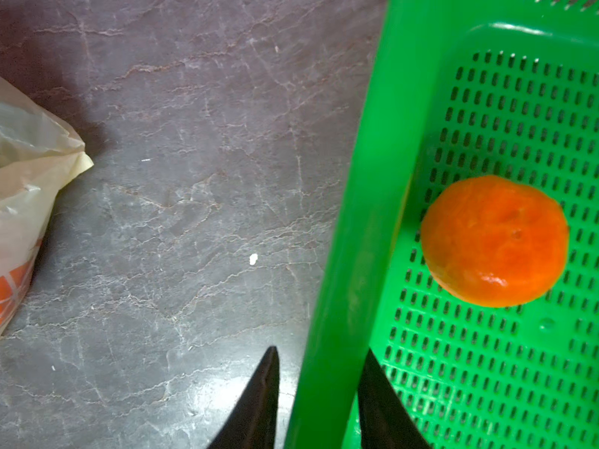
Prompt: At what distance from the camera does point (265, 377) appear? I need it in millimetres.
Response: About 78 mm

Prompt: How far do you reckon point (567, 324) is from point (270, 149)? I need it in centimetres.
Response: About 20.1 cm

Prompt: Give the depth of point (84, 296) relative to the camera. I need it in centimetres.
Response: About 19.3 cm

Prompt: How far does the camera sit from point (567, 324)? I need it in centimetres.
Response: About 13.4 cm

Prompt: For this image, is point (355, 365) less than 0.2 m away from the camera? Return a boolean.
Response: True

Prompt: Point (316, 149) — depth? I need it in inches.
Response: About 6.4 in

